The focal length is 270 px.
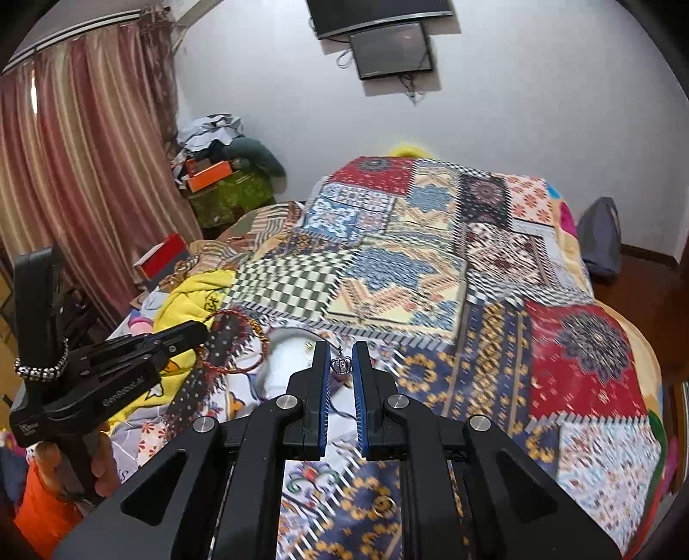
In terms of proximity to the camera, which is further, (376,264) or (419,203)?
(419,203)

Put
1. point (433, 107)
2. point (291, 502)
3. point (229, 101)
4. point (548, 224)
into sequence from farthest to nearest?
point (229, 101), point (433, 107), point (548, 224), point (291, 502)

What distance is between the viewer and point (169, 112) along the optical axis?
151.6 cm

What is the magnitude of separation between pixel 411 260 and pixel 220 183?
4.836 feet

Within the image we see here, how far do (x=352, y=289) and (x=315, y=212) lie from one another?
37.7 centimetres

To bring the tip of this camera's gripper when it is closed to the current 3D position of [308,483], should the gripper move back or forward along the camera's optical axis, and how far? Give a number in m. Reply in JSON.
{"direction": "forward", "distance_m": 0.062}

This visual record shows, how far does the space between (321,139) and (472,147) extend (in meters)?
0.905

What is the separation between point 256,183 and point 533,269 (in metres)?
1.710

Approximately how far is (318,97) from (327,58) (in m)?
0.262

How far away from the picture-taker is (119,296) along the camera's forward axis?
4.383ft

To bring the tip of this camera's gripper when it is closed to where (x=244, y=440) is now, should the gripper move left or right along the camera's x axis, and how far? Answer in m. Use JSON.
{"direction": "left", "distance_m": 0.026}

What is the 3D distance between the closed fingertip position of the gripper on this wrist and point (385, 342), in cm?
17.8

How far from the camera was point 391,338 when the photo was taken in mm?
295

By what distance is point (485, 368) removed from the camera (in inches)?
9.52

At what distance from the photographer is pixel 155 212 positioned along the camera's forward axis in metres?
1.525

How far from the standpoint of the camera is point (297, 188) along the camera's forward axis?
1.802 m

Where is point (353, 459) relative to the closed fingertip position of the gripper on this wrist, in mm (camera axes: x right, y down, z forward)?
(15, 125, 78)

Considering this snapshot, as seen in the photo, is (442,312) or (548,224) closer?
(442,312)

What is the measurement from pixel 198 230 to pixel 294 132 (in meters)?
0.996

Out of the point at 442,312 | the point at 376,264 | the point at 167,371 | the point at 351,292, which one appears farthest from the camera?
the point at 167,371

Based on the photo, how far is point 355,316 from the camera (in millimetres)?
334

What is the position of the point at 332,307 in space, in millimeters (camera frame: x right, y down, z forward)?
(-5, 30, 360)

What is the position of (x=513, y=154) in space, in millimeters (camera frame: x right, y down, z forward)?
(940, -688, 1049)

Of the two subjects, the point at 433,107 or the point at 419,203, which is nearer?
the point at 419,203

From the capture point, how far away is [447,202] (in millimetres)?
624

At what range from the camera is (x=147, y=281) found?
3.537 ft

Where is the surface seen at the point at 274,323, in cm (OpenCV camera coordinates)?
(-8.7, 5.5, 36.6)
